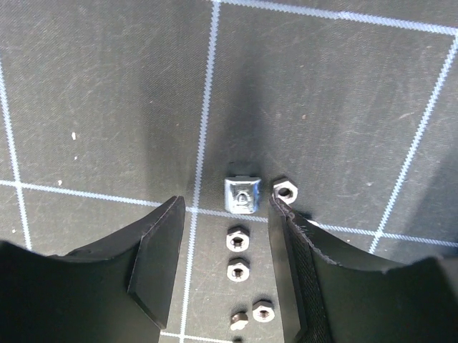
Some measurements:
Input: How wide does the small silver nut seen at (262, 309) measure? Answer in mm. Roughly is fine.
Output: 14 millimetres
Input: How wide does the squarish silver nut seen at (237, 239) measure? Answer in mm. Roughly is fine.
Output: 13 millimetres
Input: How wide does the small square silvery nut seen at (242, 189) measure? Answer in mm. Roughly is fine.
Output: 19 millimetres
